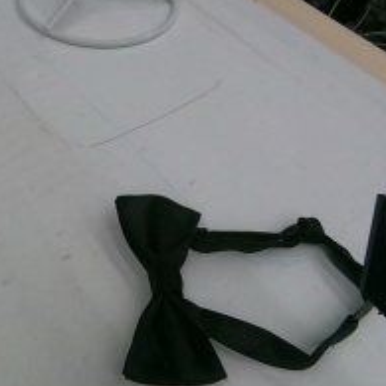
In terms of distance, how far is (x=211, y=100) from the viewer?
12.32 inches

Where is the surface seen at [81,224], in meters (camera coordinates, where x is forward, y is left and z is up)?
(0.231, 0.061, -0.017)

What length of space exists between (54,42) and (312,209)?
0.732ft

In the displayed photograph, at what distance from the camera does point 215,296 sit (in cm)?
22.3

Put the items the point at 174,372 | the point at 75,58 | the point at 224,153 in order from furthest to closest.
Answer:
the point at 75,58 > the point at 224,153 > the point at 174,372

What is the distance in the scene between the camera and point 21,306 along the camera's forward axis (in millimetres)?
197

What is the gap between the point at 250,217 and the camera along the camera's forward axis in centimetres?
25.7

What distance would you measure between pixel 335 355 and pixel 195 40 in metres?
0.25

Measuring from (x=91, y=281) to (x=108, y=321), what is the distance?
0.072 ft

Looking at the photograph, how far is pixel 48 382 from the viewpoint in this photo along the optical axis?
180mm

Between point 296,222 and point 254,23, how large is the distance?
20.5 centimetres

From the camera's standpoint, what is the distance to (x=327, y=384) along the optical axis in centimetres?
20.8

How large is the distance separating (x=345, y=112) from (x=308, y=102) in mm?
27

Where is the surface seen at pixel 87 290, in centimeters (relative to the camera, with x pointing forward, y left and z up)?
(21.0, 5.3, -4.9)

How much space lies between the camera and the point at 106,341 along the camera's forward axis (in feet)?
0.65

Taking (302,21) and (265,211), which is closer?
(265,211)

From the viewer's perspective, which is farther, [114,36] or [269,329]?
[114,36]

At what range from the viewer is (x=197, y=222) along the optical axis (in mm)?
237

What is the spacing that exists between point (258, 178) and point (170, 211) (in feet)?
0.23

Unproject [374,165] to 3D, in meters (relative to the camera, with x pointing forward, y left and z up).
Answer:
(0.302, -0.117, 0.018)

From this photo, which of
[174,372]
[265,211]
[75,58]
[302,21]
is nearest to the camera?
[174,372]

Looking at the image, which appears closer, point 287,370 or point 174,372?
point 174,372

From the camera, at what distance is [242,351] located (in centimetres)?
19.7
